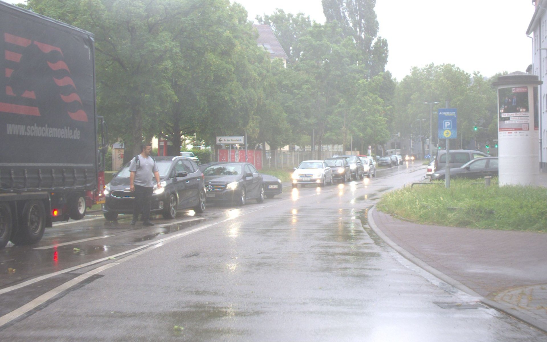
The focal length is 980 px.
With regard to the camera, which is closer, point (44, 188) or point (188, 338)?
point (188, 338)

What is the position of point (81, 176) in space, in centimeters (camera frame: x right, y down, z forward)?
(-366, 17, 1876)

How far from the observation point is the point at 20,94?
16315 millimetres

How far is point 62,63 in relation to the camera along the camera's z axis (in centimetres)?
1802

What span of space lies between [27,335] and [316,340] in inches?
93.6

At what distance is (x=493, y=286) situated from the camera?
11883 mm

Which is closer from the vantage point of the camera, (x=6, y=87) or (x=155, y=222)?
(x=6, y=87)

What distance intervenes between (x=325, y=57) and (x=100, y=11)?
41789 mm

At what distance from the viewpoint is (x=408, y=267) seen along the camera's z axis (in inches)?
560

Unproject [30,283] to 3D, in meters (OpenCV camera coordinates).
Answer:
(-2.69, 1.28, 10.87)

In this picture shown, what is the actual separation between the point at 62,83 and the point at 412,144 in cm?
977

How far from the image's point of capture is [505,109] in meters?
9.71

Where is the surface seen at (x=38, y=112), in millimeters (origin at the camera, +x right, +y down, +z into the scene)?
(-4083, -962, 17069)

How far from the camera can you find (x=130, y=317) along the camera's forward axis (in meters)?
9.03

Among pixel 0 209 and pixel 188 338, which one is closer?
pixel 188 338

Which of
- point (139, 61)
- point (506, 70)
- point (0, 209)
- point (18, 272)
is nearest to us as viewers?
point (506, 70)

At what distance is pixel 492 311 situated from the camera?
9624 millimetres

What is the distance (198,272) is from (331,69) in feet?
206

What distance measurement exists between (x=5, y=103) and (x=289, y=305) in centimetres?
763

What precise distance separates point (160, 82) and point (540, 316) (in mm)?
26355

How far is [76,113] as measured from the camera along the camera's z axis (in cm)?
1861

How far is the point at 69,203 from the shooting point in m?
19.8

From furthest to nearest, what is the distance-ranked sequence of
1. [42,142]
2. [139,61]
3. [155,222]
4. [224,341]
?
[139,61]
[155,222]
[42,142]
[224,341]
